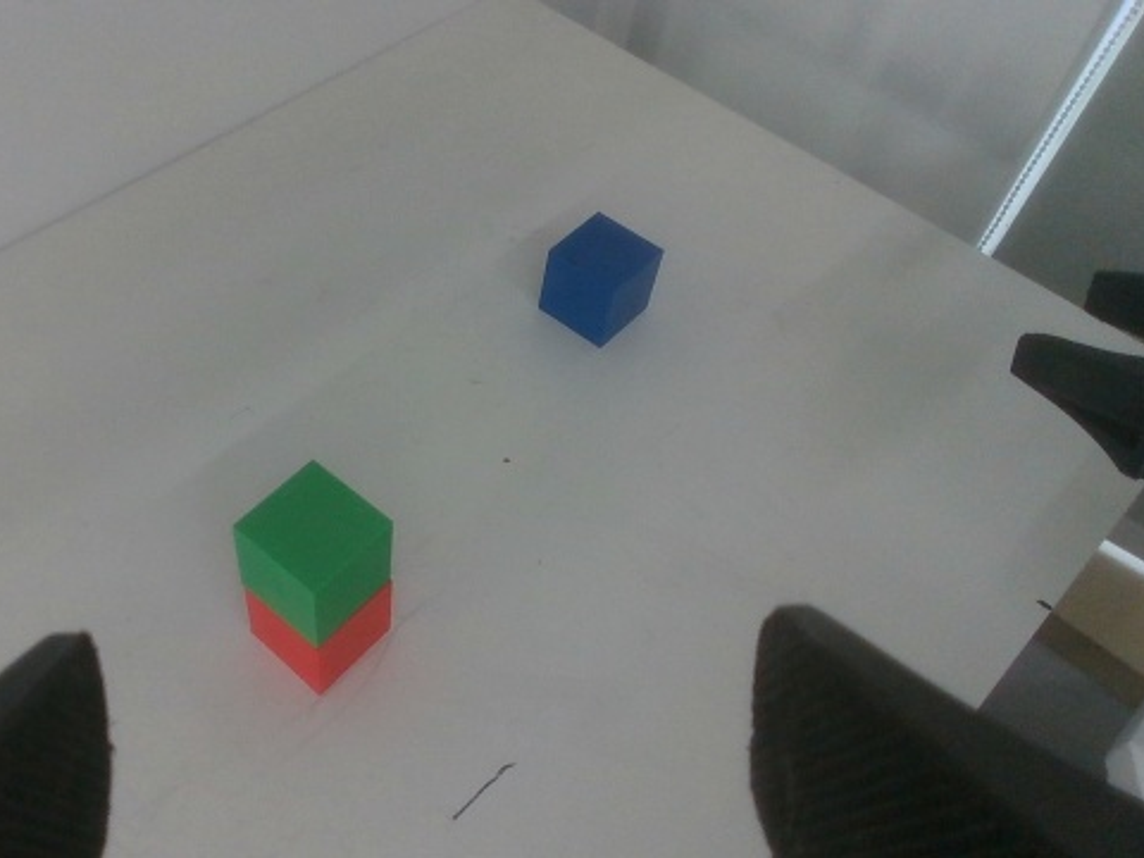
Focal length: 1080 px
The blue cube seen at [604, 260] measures 6.9 cm across.
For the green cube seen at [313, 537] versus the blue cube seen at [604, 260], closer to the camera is the green cube.
